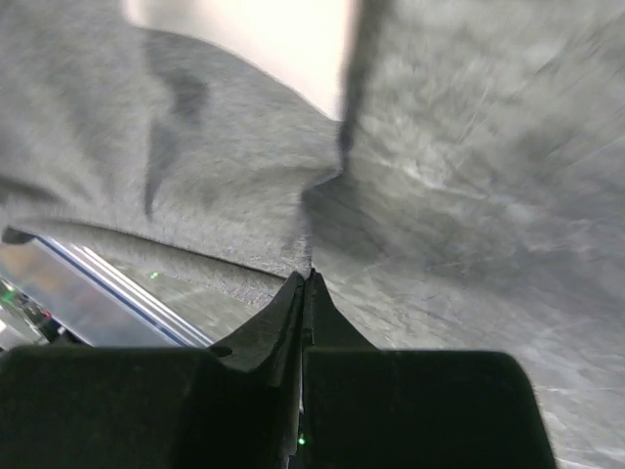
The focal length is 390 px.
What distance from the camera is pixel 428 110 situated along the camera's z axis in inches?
4.35

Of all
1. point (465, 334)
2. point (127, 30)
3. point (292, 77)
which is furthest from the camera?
point (465, 334)

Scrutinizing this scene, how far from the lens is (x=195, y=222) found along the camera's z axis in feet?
0.668

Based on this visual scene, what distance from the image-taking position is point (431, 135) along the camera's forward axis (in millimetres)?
115

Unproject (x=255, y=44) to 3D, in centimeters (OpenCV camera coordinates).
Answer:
(-2.1, -6.0, 12.3)

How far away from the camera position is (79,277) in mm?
438

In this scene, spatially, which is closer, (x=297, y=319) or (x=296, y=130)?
(x=297, y=319)

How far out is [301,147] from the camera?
0.472 ft

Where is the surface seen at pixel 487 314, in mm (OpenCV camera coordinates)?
(68, 33, 154)

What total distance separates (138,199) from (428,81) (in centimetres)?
17.4

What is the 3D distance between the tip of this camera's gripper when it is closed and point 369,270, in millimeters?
36

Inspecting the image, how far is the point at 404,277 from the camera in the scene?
164mm

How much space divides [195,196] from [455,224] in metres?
0.126

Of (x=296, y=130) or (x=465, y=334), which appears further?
(x=465, y=334)

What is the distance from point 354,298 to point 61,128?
18.9cm

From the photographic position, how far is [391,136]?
12.2cm

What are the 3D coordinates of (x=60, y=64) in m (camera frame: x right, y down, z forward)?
(-0.125, -0.081, 0.183)

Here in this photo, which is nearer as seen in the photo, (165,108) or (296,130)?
(296,130)

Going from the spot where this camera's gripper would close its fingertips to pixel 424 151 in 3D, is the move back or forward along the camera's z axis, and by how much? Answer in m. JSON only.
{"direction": "back", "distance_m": 0.029}

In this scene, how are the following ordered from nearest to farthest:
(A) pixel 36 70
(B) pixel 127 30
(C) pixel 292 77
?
(C) pixel 292 77 → (B) pixel 127 30 → (A) pixel 36 70

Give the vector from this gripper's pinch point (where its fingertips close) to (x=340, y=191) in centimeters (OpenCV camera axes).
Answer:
(1.3, -3.4, 0.0)

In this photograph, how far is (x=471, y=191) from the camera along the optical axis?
0.121 meters

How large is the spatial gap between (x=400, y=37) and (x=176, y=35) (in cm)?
8.4

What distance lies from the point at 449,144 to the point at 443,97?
0.015 meters

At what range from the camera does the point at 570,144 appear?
9.8 centimetres

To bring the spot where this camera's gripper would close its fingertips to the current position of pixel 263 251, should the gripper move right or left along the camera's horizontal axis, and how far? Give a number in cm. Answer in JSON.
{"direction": "left", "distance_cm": 2.3}

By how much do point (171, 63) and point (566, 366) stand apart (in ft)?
0.645
